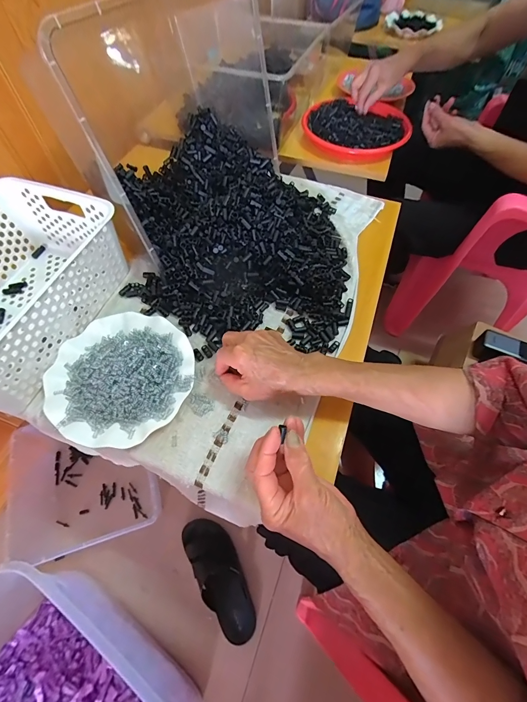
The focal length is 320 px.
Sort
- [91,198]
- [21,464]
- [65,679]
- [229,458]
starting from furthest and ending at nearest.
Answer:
[21,464] → [65,679] → [91,198] → [229,458]

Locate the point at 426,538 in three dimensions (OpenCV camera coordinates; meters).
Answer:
(0.203, 0.234, 0.396)

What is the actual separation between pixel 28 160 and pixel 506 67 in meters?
1.814

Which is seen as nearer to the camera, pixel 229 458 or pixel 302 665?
pixel 229 458

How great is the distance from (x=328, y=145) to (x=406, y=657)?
2.671 ft

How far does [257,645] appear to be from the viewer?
0.680 meters

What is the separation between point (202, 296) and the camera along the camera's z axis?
1.561ft

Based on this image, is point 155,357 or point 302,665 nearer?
point 155,357

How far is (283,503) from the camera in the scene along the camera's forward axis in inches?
11.90

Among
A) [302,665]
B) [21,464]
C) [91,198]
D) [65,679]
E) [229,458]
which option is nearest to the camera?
[229,458]

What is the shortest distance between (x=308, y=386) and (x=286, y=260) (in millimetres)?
232

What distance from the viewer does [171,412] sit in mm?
387

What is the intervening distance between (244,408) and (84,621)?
17.43 inches

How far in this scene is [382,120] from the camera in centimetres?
74.3

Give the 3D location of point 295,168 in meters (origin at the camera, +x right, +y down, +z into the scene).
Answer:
(0.071, -0.406, 0.709)

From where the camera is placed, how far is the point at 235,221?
1.637 feet

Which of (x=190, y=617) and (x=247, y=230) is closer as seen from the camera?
(x=247, y=230)

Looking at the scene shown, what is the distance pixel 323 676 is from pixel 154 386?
2.410 feet

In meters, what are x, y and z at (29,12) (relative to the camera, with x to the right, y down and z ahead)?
(-0.376, -0.543, 0.512)

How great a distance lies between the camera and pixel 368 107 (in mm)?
797

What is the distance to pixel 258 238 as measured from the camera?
1.646ft

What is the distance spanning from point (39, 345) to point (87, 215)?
0.206 metres

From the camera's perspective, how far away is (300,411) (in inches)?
16.18
